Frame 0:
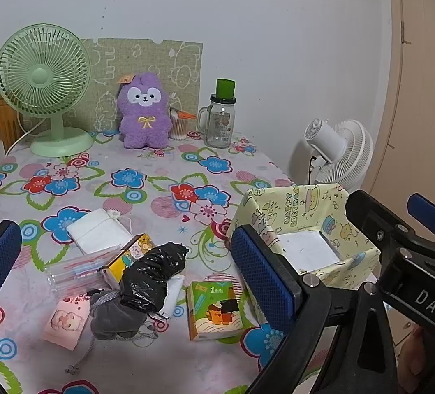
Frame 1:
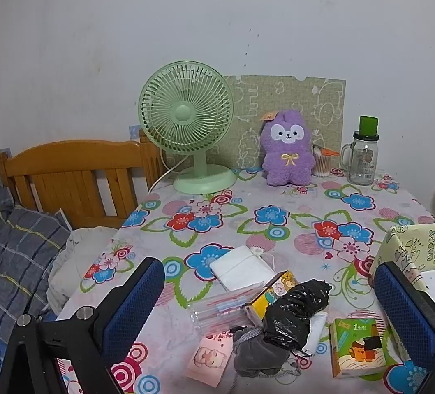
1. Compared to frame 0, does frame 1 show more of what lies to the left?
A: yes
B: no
A
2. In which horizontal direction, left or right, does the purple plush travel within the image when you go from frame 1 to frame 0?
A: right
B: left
B
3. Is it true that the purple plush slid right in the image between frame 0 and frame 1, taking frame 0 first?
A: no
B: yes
B
